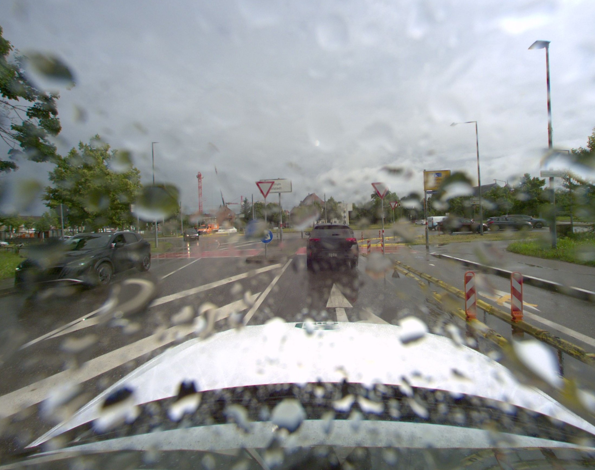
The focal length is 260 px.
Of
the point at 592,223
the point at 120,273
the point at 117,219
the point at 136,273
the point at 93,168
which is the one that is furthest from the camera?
the point at 93,168

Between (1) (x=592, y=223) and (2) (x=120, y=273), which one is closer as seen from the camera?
(2) (x=120, y=273)

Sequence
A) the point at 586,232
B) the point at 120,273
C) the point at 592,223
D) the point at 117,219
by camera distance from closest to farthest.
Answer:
the point at 120,273 < the point at 586,232 < the point at 592,223 < the point at 117,219

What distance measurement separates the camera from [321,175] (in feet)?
50.5

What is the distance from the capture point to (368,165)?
1093cm

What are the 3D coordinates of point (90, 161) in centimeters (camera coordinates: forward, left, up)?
(3224, 2421, 856)

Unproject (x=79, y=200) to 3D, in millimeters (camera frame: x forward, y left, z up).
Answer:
(26215, 20537, 3281)

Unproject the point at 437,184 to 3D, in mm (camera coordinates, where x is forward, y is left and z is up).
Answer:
(14520, -8065, 2868)

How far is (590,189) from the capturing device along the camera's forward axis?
12593mm

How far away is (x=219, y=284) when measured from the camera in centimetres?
718

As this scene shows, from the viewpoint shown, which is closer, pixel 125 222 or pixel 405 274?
pixel 405 274

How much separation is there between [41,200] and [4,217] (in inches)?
1299

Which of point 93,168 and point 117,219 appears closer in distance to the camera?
point 117,219

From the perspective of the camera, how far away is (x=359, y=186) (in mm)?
11105

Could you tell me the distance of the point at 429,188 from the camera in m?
14.6

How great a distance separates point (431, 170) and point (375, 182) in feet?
18.1

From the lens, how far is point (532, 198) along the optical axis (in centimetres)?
4916

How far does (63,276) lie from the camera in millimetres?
7830

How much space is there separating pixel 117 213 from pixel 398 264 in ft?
91.8

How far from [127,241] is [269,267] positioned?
5430mm

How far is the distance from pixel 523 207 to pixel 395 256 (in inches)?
2414

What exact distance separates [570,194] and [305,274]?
15.4 m

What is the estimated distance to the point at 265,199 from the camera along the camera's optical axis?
11382 millimetres
